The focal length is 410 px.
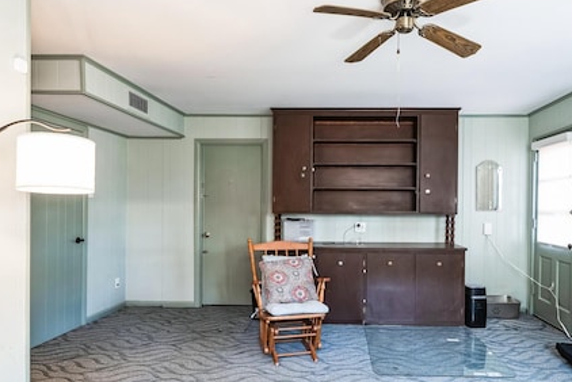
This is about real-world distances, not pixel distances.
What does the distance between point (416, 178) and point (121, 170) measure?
11.6 feet

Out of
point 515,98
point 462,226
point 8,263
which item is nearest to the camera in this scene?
point 8,263

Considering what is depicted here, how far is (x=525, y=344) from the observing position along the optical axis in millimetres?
3500

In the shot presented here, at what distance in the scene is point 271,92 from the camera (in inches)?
165

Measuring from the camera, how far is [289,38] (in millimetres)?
2878

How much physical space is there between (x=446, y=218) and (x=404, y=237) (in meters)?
0.55

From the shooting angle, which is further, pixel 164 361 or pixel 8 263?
pixel 164 361

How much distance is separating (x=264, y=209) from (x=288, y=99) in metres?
1.43

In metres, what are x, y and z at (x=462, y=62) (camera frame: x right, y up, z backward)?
(1.39, 1.00, -3.15)

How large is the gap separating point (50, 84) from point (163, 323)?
2.54 meters

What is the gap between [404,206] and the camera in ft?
15.7

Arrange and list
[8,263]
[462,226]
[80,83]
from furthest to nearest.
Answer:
1. [462,226]
2. [80,83]
3. [8,263]

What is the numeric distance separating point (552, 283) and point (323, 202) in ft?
8.84

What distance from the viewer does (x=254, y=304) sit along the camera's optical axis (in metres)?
4.75

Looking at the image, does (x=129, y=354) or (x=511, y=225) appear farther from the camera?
(x=511, y=225)

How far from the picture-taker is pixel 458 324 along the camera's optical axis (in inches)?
162

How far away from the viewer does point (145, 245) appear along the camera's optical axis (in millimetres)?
5338

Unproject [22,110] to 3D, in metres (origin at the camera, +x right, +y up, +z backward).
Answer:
(-1.34, 0.40, -2.34)

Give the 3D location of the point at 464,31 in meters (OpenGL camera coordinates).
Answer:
(1.16, 1.03, -2.62)

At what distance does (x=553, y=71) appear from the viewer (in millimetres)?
3243

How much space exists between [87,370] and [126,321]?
4.48 ft

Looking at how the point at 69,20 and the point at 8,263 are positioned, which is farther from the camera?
the point at 69,20

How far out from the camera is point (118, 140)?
5.24 m
